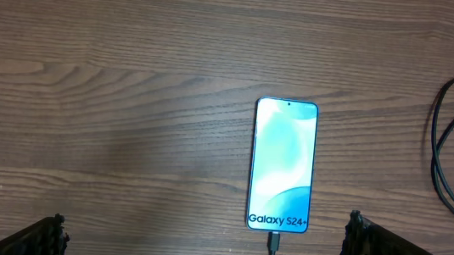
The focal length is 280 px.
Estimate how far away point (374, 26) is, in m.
0.351
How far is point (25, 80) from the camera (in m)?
0.314
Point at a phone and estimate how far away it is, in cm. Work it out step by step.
Location: (286, 118)
Opposite edges: (276, 230), (288, 99)
Apparent span = sqrt((288 - 276)**2 + (230 - 99)**2) = 132 px
Real span ~ 15.6 cm
Depth = focal length * real span / apparent span = 280 * 15.6 / 132 = 33.1 cm
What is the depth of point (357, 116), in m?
0.345
